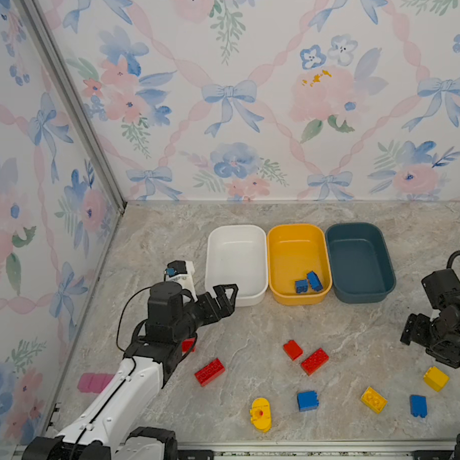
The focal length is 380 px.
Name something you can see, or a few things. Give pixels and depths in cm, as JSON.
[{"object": "blue lego brick tilted", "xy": [315, 283], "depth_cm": 100.2}, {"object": "blue lego brick", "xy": [418, 402], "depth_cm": 84.2}, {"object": "yellow plastic container", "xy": [299, 265], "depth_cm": 106.0}, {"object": "dark teal plastic container", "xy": [362, 268], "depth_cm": 106.6}, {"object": "white plastic container", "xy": [230, 248], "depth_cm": 114.2}, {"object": "yellow lego brick flat", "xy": [375, 401], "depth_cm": 83.2}]
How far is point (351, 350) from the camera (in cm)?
92.0
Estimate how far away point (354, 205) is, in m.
1.232
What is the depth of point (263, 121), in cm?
104.5
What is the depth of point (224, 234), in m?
1.069
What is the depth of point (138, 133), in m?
1.068
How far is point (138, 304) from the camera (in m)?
1.001
